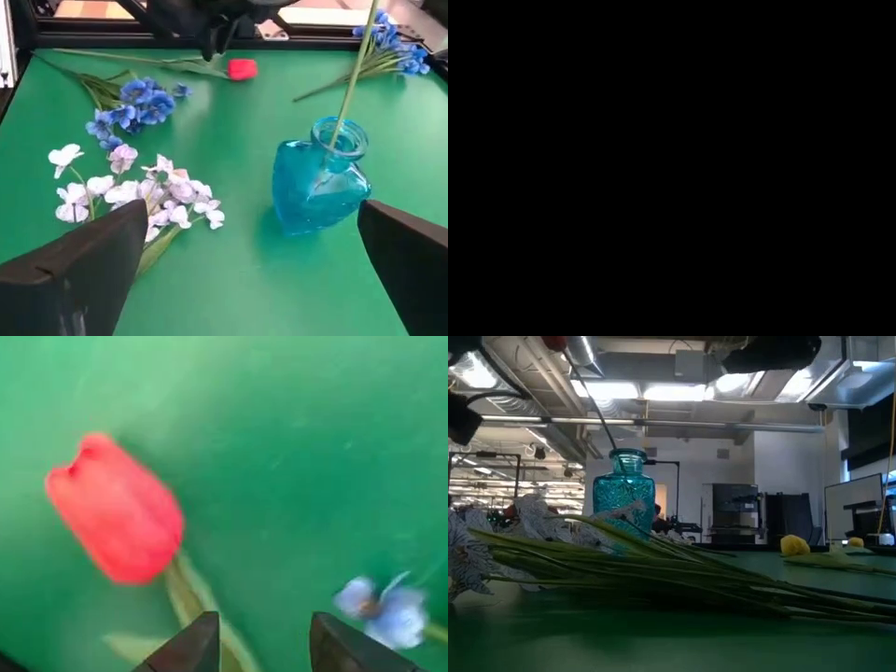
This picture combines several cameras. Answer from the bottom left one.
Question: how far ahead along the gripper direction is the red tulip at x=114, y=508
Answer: roughly 3.6cm

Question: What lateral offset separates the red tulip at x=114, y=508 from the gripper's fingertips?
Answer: left: 4.4cm

